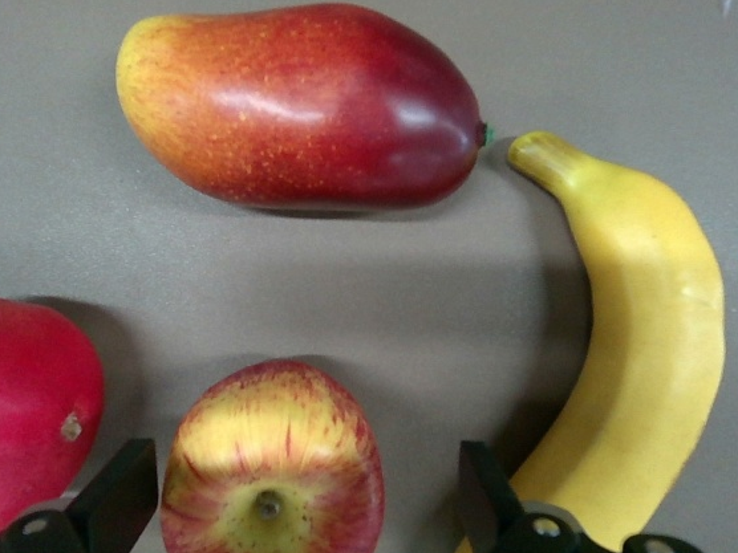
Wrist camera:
Operator: Of the two objects the banana and the apple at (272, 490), which is at the smaller distance from the gripper's fingertips?
Robot: The apple
Operator: To reach the red fruit at (7, 377), does the apple need to go left or right, judging by the image?
Robot: Left
Operator: Compared with the red fruit at (7, 377), is the apple down or up in the picture?
Robot: Down
